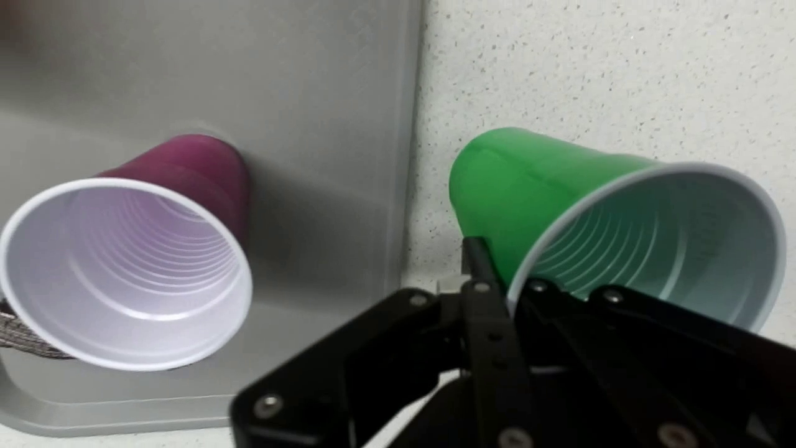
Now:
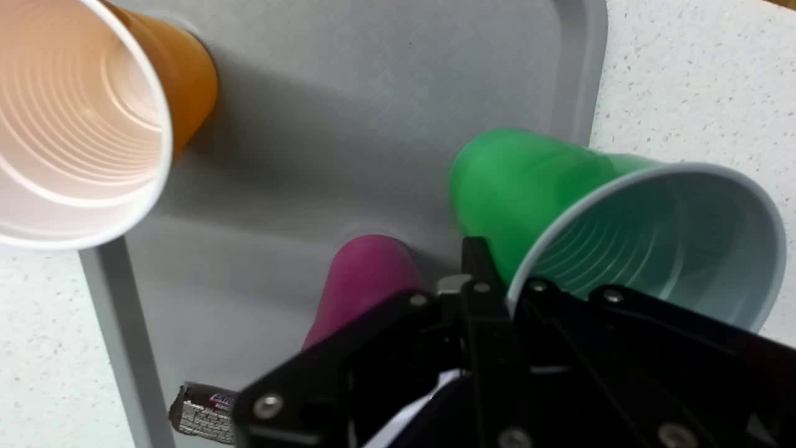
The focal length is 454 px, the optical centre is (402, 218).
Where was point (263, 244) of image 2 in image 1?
[71, 139]
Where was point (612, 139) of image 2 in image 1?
[455, 44]
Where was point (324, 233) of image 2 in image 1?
[141, 130]
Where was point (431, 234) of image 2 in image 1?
[264, 138]
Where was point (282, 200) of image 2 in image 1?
[86, 88]
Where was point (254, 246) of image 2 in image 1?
[60, 140]
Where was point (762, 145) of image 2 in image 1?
[614, 62]
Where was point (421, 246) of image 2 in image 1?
[254, 152]
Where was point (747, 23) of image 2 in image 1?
out of view
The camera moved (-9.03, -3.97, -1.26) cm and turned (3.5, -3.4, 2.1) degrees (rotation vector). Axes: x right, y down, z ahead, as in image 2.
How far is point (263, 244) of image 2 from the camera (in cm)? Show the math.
In image 1: (71, 139)
Lens distortion: small
With the camera's turn undone = (71, 139) rotated by (-3.5, 3.4, -2.1) degrees = (111, 181)
Disparity in x = 111 - 263 = -152 px
Pixels from centre = 111 - 402 = -291 px
Depth = (focal length * move right - pixels from centre * move ahead) / disparity = (454 * (-9.03) - (-291) * (-1.26)) / (-152) = (-4099.62 - 366.66) / (-152) = -4466.28 / (-152) = 29.4 cm
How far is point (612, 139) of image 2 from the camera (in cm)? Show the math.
In image 1: (455, 44)
Lens distortion: small
With the camera's turn undone = (455, 44) rotated by (-3.5, 3.4, -2.1) degrees = (475, 72)
Disparity in x = 475 - 612 = -137 px
Pixels from centre = 475 - 402 = 73 px
Depth = (focal length * move right - pixels from centre * move ahead) / disparity = (454 * (-9.03) - 73 * (-1.26)) / (-137) = (-4099.62 - (-91.98)) / (-137) = -4007.64 / (-137) = 29.3 cm
